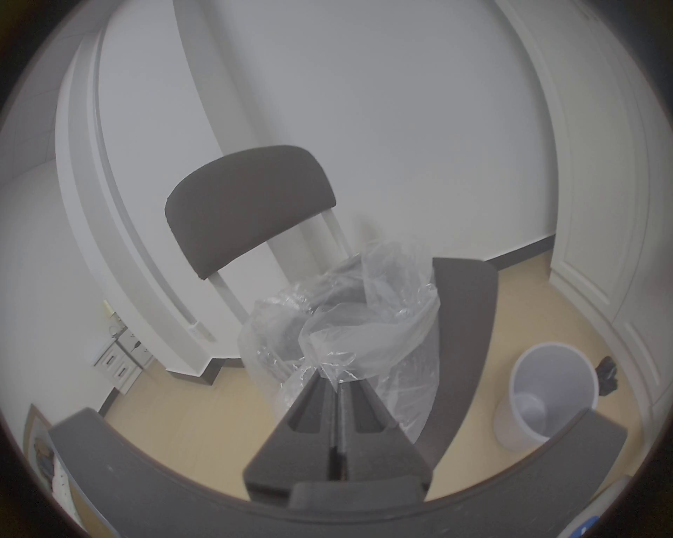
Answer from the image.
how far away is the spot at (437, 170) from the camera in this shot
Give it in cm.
58.9 cm

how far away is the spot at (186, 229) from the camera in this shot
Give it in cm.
26.2 cm

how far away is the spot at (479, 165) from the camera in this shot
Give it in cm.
54.8 cm

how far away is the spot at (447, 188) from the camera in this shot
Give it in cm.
61.7 cm

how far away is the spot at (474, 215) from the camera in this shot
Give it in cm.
65.4 cm

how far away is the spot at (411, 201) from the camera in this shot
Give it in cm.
66.3 cm

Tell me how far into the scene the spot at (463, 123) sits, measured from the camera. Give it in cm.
47.8 cm

